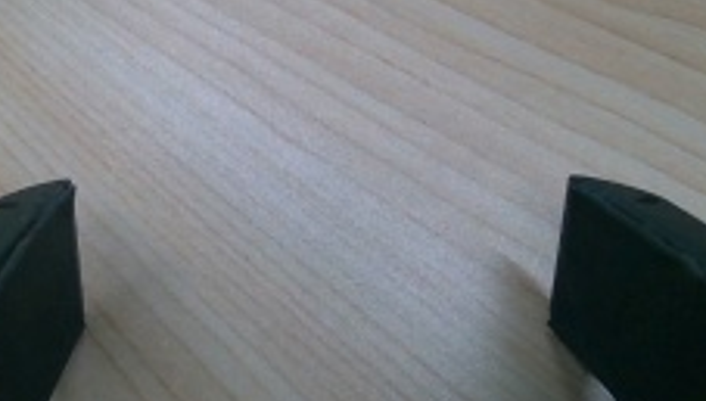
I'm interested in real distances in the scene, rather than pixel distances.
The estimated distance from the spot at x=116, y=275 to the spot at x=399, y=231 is 2 inches.
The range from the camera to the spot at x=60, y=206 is 3 inches.
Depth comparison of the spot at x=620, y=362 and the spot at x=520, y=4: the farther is the spot at x=520, y=4.
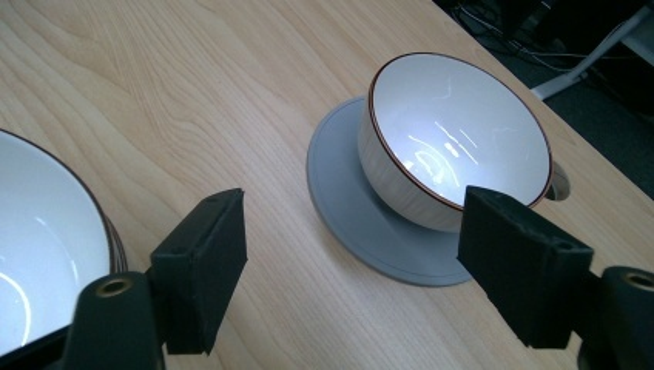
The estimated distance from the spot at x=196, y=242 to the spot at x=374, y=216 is 7 inches.
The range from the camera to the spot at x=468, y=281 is 9 inches.
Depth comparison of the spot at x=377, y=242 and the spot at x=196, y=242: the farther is the spot at x=377, y=242.
